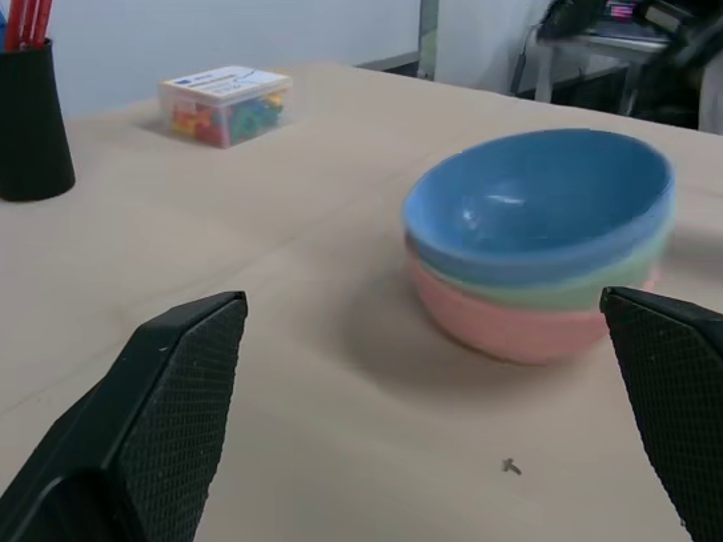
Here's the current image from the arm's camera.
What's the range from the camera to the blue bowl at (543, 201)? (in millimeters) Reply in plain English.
Depth: 322 mm.
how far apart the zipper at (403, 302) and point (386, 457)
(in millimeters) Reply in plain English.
This photo doesn't show any zipper.
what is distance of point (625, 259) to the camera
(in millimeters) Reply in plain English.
The depth is 227 mm.
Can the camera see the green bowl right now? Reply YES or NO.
YES
